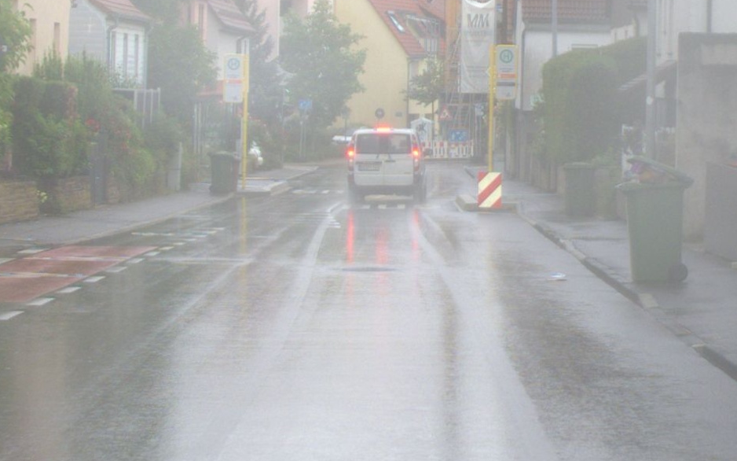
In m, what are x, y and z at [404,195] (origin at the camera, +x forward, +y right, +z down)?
(66.32, 0.88, -0.86)

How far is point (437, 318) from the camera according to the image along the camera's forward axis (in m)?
57.6

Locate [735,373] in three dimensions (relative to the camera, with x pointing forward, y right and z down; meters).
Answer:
(18.01, 2.45, 0.95)

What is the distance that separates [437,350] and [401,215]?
9175mm

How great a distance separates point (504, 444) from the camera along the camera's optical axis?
57583 millimetres

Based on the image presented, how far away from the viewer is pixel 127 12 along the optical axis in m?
74.1

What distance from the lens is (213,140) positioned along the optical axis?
70.3m

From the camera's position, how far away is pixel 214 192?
71938 millimetres

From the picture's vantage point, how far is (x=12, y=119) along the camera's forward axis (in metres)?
42.5

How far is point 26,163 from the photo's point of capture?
153 ft

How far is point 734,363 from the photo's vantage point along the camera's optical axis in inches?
738

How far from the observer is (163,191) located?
62.5m

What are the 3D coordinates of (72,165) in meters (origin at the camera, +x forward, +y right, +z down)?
(51.06, -5.60, -1.23)
